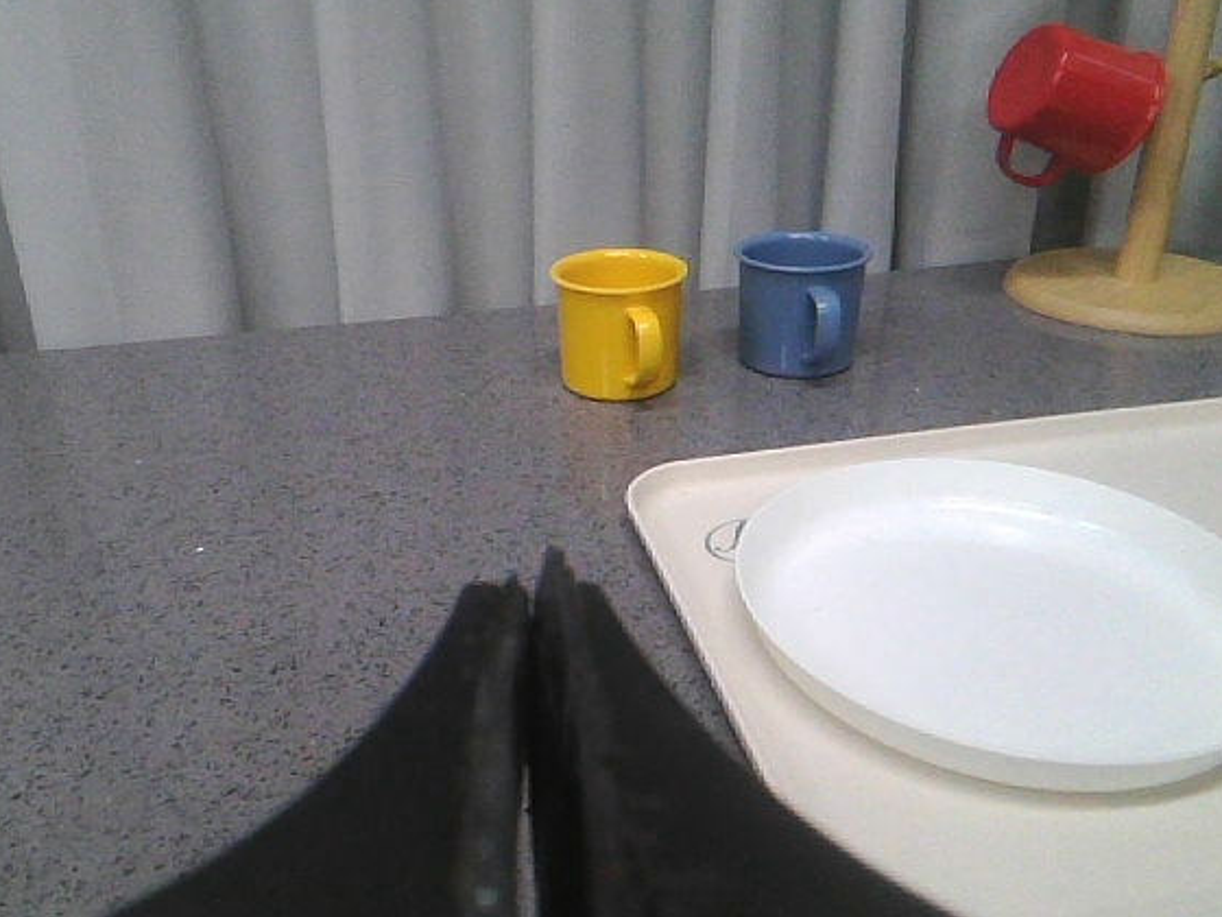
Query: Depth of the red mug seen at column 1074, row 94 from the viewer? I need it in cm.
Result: 61.5
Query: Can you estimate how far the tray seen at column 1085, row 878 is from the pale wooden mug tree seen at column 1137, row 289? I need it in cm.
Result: 50.6
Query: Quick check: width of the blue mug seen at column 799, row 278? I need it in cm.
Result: 6.5
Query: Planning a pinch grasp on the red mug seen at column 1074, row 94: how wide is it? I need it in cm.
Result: 9.0
